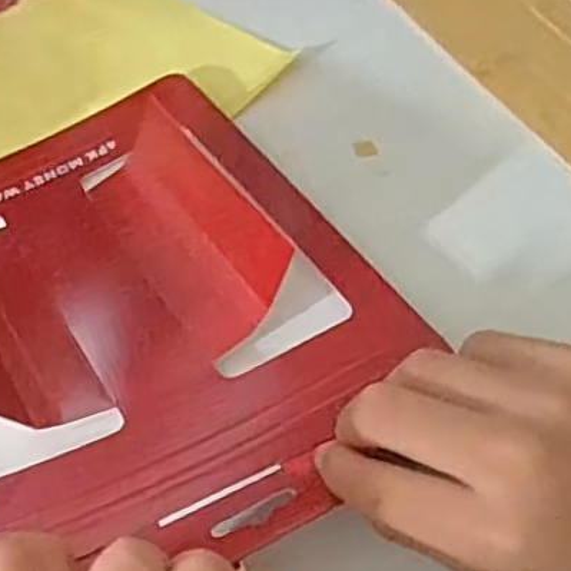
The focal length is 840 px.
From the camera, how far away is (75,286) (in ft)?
1.108

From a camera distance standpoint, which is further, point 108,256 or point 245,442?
point 108,256

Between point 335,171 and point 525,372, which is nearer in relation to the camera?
point 525,372

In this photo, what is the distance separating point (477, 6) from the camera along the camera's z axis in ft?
1.555

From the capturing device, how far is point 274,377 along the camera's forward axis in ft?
0.988

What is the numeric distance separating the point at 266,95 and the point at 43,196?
12.4 cm

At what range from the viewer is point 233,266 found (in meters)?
0.335

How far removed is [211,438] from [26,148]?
20.5 centimetres

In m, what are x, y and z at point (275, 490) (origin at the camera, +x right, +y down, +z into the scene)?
(-0.003, 0.066, 0.269)

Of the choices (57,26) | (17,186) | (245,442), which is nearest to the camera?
(245,442)

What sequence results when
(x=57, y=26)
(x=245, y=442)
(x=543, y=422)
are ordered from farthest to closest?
(x=57, y=26) > (x=245, y=442) > (x=543, y=422)

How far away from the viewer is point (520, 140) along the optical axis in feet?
1.327

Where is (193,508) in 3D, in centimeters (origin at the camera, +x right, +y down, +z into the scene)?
(-3.0, 7.2, 26.7)

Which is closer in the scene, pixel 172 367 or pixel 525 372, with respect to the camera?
pixel 525 372

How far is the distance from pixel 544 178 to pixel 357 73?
4.52 inches

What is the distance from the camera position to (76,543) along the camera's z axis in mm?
254

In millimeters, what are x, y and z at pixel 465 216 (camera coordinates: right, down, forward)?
(79, -30, 380)

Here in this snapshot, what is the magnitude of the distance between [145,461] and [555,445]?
5.19 inches

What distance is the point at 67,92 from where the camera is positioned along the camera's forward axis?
0.449 m

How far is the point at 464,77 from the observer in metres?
0.434

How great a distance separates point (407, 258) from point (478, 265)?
0.098 ft

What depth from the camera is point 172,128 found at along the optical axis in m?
0.405

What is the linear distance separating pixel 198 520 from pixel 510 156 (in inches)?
9.06
